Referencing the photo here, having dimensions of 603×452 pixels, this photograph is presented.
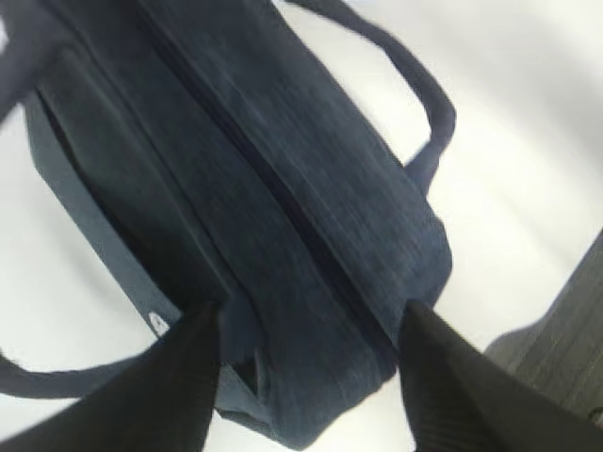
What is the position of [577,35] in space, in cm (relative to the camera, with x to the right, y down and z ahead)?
(27.5, -17.5, 46.7)

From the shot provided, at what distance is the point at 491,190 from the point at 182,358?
0.38 metres

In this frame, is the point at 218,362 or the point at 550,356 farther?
the point at 550,356

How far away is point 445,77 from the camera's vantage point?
0.42m

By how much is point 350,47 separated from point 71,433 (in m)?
0.39

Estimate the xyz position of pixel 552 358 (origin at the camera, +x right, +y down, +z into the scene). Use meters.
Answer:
(0.590, 0.348, 1.100)

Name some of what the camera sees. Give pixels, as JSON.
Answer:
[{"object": "lunch bag", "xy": [284, 188]}, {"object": "small white emblem", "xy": [158, 323]}]

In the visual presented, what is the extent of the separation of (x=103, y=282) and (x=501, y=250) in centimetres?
32.6

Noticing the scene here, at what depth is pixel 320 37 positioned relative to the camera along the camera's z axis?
1.308ft

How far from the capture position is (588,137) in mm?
450

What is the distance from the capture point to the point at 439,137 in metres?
0.41

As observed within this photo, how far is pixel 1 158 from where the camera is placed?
33.0 cm

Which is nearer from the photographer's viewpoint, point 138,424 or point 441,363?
point 138,424

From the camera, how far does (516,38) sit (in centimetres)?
45.0

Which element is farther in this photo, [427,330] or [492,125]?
[492,125]

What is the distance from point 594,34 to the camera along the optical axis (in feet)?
1.55

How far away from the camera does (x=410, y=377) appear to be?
0.11 metres

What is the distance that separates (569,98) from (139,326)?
1.433 ft
